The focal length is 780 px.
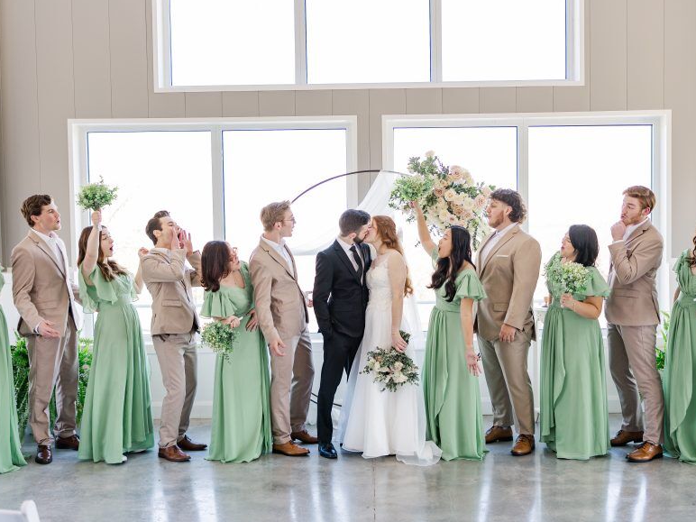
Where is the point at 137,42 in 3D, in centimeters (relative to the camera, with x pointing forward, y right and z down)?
(662, -176, -182)

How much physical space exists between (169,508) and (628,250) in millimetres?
3208

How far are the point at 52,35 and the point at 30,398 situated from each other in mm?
3115

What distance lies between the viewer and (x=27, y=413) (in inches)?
220

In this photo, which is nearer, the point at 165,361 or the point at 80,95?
the point at 165,361

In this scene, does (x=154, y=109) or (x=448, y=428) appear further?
(x=154, y=109)

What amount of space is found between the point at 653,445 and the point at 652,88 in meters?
3.06

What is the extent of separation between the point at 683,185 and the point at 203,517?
15.4 feet

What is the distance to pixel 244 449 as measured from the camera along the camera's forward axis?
509 centimetres

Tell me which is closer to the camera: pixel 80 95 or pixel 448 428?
pixel 448 428

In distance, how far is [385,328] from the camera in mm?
5066

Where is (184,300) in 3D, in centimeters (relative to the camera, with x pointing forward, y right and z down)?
(521, -108, 26)

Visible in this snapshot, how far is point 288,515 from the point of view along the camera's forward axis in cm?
407

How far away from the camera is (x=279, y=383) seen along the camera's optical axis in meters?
5.18

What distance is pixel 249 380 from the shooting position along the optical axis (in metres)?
5.10

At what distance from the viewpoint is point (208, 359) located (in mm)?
6591

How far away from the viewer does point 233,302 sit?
16.6 feet

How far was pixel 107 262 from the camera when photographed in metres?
5.22

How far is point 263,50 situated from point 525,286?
10.5 feet

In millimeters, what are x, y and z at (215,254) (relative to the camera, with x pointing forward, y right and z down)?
(4986, -836, -39)

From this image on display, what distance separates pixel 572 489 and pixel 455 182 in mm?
2059
